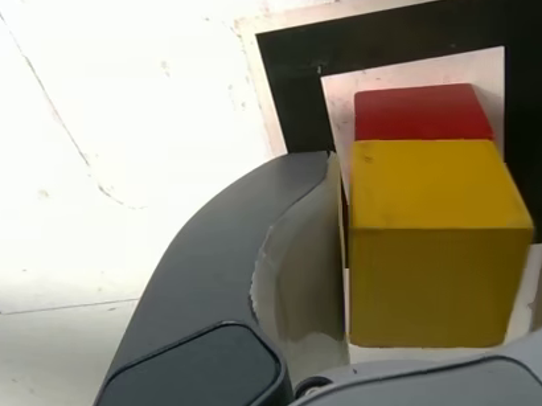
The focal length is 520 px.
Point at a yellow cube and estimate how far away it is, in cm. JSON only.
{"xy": [440, 230], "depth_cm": 11.1}
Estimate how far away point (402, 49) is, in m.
0.170
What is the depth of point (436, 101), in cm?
16.6
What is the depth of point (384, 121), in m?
0.156
